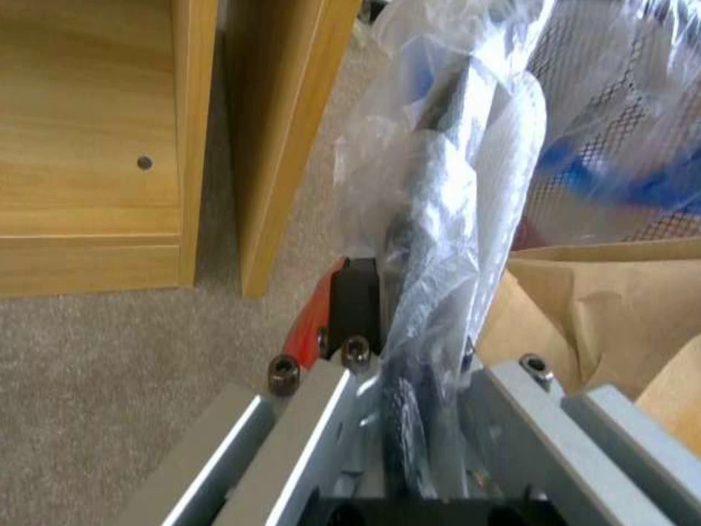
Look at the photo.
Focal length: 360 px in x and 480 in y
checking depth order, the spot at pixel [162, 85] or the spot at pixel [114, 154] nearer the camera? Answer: The nearer one is the spot at pixel [114, 154].
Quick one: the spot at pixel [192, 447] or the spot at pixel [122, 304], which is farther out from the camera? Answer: The spot at pixel [122, 304] is further away.
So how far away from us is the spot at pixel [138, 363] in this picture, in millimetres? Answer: Maybe 381 millimetres.
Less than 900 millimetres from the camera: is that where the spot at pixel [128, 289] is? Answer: yep
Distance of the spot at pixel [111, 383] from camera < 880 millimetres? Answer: yep
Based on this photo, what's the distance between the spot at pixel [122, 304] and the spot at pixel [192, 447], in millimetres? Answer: Approximately 390 millimetres.
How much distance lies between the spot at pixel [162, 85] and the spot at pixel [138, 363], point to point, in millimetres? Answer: I get 240 millimetres.
